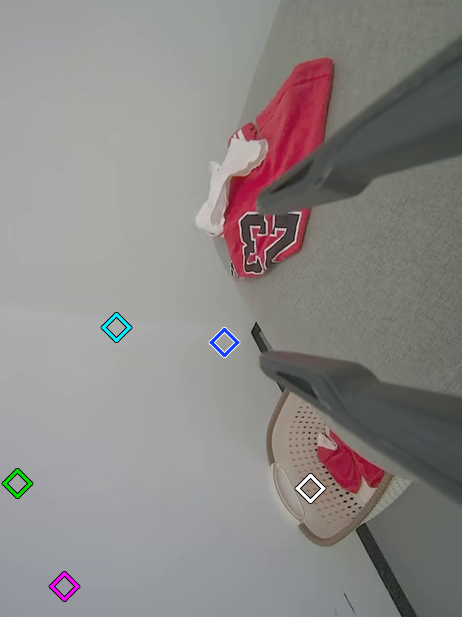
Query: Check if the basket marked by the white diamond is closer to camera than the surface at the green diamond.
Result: Nope.
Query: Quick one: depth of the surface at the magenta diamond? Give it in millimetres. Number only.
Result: 424
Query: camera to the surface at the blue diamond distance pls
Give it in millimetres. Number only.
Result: 970
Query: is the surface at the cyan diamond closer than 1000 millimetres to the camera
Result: Yep.
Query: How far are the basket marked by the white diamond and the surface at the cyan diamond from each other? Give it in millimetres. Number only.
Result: 548
